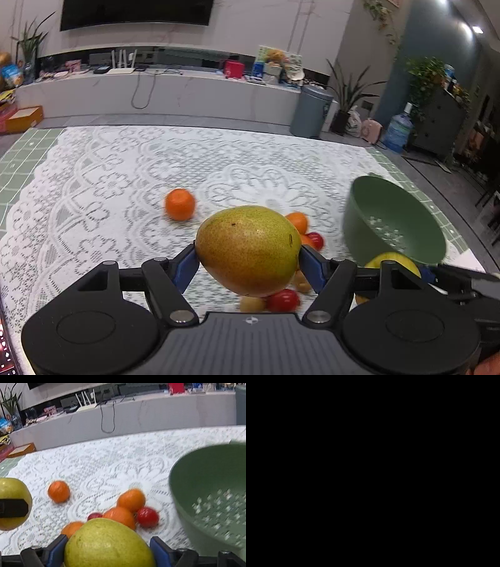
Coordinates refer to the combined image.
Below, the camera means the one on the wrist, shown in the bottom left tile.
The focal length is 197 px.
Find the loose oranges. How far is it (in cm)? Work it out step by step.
Pixel: (126, 505)
Edge pixels: (121, 494), (144, 505)
Size in the image = √((144 - 121)² + (505 - 494)²) = 25 px
Physical size ≈ 3.7 cm
Distance from the camera = focal length × physical size / size in the image = 197 × 3.7 / 25 = 29.2 cm
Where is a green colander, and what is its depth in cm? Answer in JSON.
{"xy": [243, 505], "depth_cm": 25.0}
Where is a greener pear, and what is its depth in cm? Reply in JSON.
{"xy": [109, 554], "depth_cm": 10.6}
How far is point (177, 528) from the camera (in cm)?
25.8
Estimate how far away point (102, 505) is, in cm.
34.2
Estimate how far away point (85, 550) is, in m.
0.109
